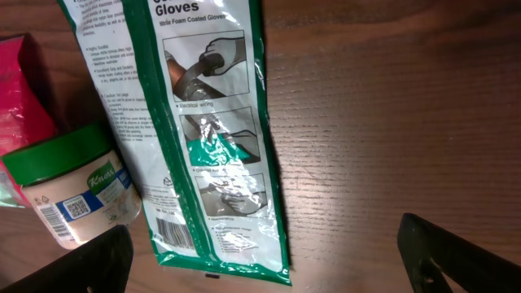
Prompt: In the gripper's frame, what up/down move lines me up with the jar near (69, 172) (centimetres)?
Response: down by 2.2

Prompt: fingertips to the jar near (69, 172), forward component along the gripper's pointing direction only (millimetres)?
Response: 86

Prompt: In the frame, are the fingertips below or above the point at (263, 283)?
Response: above

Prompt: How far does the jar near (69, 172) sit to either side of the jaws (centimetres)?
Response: left by 13.2

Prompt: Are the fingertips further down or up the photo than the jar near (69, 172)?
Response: down

